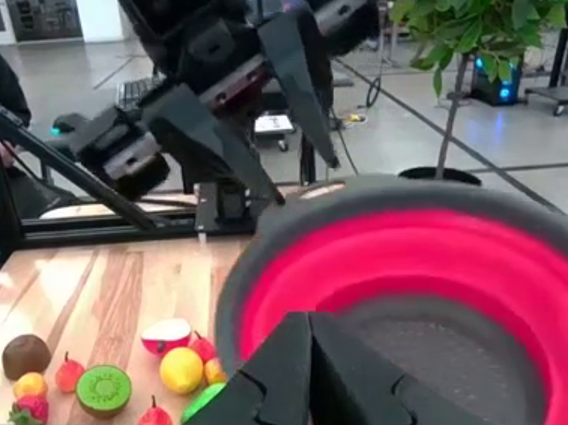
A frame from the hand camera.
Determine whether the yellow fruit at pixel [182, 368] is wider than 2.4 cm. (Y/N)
Y
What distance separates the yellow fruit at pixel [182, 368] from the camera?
48.0 cm
